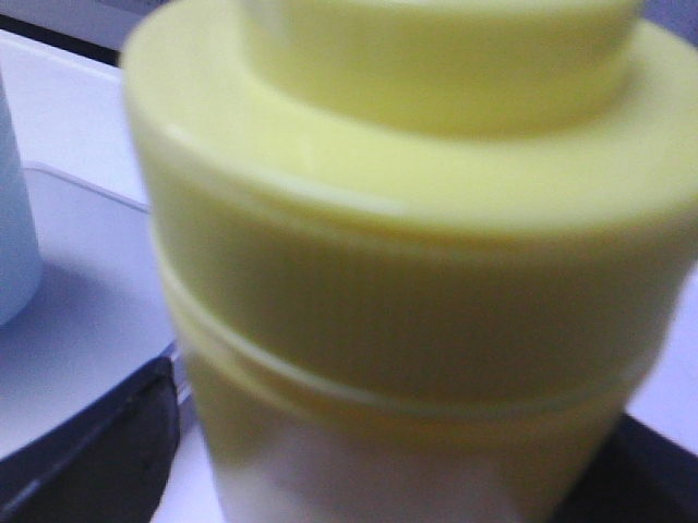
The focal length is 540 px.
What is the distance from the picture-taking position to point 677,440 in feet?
0.692

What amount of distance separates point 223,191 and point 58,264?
114 millimetres

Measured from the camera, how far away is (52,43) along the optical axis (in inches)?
17.82

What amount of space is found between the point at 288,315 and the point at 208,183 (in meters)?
0.055

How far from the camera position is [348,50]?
0.142 m

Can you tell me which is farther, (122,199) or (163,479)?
(122,199)

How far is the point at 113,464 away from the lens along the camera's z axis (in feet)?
0.284

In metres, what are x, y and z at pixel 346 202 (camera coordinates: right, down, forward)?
(0.000, -0.010, 0.114)

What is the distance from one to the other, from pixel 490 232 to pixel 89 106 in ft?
1.185

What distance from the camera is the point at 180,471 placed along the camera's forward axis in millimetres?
184

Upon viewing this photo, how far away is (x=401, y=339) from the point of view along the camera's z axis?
0.076 m

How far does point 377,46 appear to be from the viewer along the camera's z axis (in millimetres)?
140

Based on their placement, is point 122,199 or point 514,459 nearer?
point 514,459

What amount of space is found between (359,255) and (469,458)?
0.036 m

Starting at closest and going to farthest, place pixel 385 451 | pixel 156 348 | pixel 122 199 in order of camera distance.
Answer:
pixel 385 451
pixel 156 348
pixel 122 199

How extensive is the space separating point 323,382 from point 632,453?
0.045 m

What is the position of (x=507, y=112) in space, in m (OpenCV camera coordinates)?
(0.034, -0.029, 0.114)

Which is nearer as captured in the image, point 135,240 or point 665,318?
point 135,240

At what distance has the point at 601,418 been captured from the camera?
0.283 ft

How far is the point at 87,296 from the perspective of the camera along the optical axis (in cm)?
19.3

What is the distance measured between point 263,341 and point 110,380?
0.330ft

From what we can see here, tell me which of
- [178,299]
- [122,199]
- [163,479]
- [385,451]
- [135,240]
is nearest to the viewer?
[385,451]

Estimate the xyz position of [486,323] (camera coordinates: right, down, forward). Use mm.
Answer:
(20, 10, 75)
